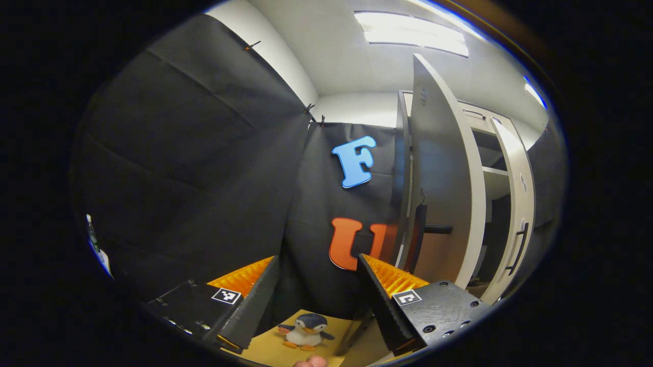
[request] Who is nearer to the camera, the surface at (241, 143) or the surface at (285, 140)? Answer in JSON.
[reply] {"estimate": "surface at (241, 143)"}
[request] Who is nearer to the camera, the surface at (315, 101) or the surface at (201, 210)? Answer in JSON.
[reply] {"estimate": "surface at (201, 210)"}
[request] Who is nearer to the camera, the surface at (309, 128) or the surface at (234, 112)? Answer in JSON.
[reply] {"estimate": "surface at (234, 112)"}
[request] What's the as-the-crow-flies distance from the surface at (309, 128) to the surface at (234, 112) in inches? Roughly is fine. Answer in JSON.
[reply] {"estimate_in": 26}
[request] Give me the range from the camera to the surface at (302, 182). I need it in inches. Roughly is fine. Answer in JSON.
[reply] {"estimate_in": 36}
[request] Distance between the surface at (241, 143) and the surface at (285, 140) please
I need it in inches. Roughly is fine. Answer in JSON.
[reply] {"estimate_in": 12}
